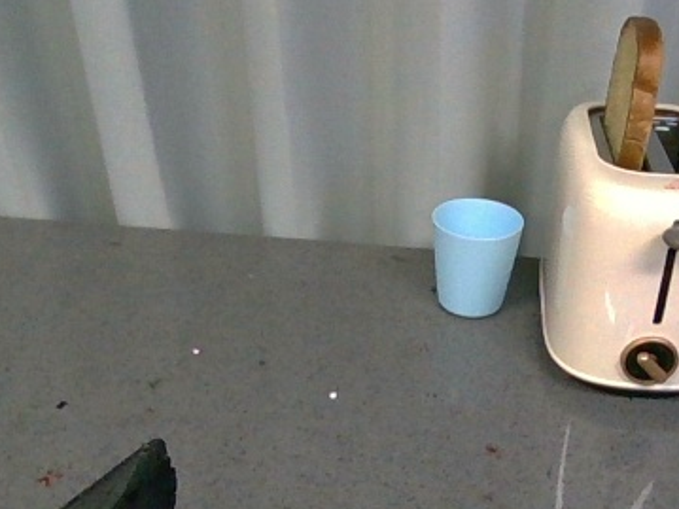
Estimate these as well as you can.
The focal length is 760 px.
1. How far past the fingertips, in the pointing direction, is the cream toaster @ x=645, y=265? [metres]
0.367
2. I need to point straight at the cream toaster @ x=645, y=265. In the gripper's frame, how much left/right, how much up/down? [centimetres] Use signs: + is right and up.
(+14.3, -15.4)
